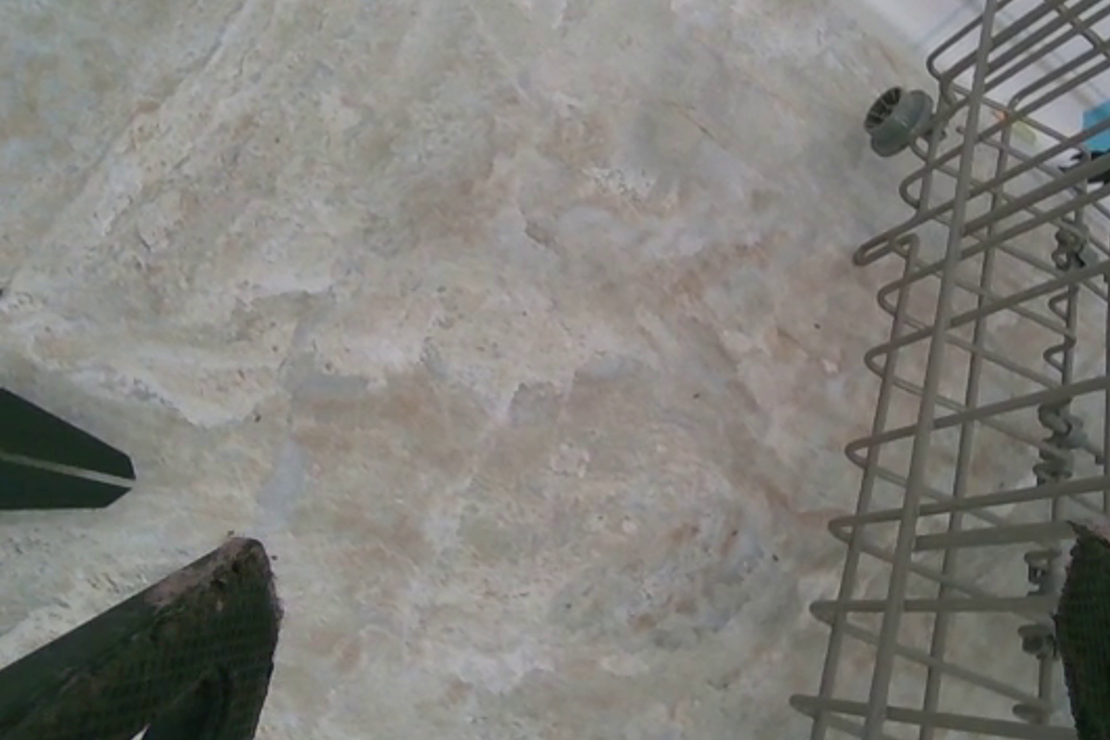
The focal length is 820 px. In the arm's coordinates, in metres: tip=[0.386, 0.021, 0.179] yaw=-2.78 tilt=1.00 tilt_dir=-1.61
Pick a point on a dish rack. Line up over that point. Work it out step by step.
Dish rack: at (1006, 435)
Where the gripper would land: (358, 624)
Error right in the picture ≈ 0.291 m
Error up in the picture ≈ 0.087 m
Picture right, in the arm's axes = (cos(yaw), sin(yaw)) = (cos(-2.78), sin(-2.78)) = (-0.935, -0.354)
Picture up, in the arm's axes = (-sin(yaw), cos(yaw)) = (0.354, -0.935)
Move = error right × picture right + error up × picture up = 0.291 × (-0.935, -0.354) + 0.087 × (0.354, -0.935) = (-0.241, -0.184) m
Target = tip + move = (0.386, 0.021) + (-0.241, -0.184) = (0.145, -0.163) m
Distance to move = √((-0.241)² + (-0.184)²) = 0.303 m
Lined up before moving (within 0.02 m)? 0.303 ≥ 0.02, so no
